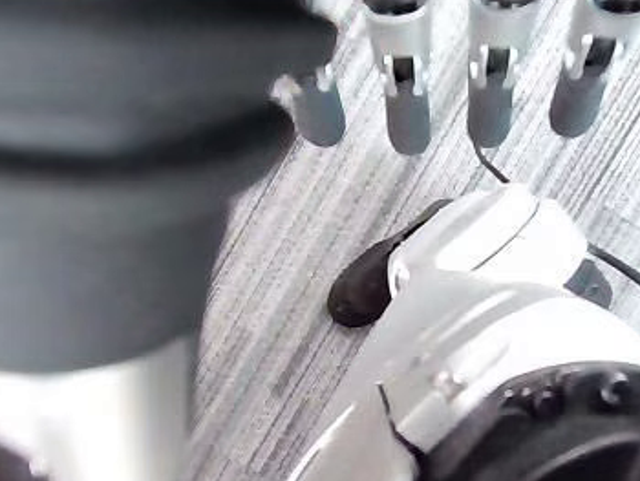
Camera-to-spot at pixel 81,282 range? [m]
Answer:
0.064 m
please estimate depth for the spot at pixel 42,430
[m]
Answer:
0.072 m
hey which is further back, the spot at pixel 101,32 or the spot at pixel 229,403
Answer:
the spot at pixel 229,403
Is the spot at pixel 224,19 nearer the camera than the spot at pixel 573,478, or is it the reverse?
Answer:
the spot at pixel 224,19
